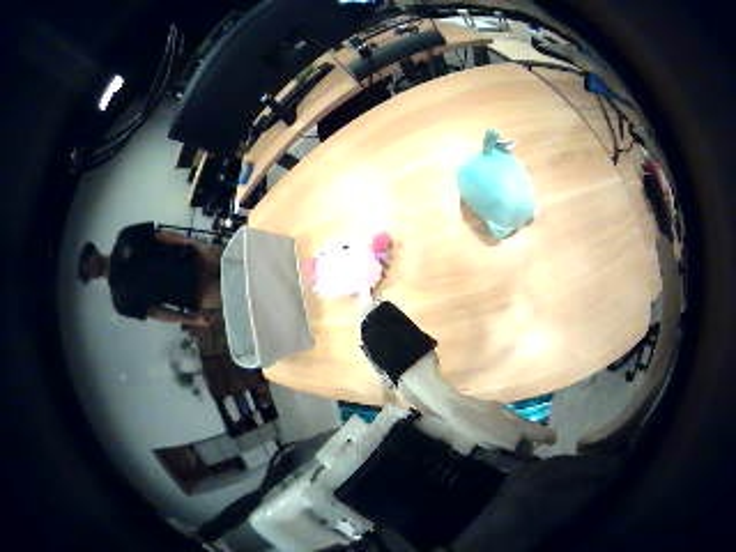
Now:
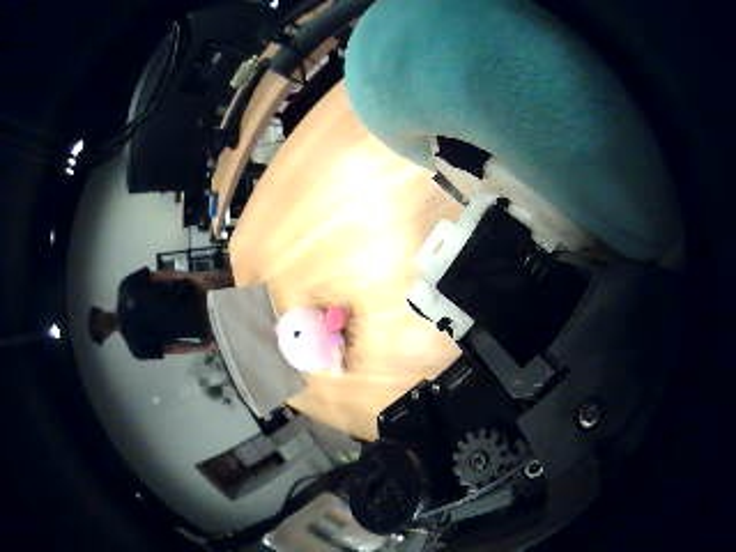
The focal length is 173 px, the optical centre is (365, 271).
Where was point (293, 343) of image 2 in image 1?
[339, 255]
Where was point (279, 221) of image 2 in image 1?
[325, 184]
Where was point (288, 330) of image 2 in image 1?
[336, 244]
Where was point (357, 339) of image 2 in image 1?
[390, 270]
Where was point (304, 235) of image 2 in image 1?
[352, 191]
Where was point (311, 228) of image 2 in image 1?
[360, 185]
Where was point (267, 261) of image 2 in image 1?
[301, 218]
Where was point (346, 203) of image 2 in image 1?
[395, 168]
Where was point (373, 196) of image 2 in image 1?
[417, 164]
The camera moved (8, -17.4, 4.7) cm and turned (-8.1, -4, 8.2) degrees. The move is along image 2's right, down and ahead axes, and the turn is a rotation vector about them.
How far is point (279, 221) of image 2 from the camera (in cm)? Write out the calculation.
In image 1: (325, 184)
Lens distortion: too large to triangulate
Depth ≈ 37.3 cm
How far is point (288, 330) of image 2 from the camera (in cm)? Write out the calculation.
In image 1: (336, 244)
Lens distortion: small
With the camera's turn undone = (336, 244) rotated by (8.1, 4, -8.2) degrees = (342, 222)
Parallax in y = 222 - 330 = -108 px
Pixels from centre = 222 - 271 = -49 px
Depth = (focal length · move down - pixels from centre · move ahead) / parallax = (173 · (-17.4) - (-49) · 4.7) / (-108) = (-3010.2 - (-230.3)) / (-108) = -2779.9 / (-108) = 25.7 cm
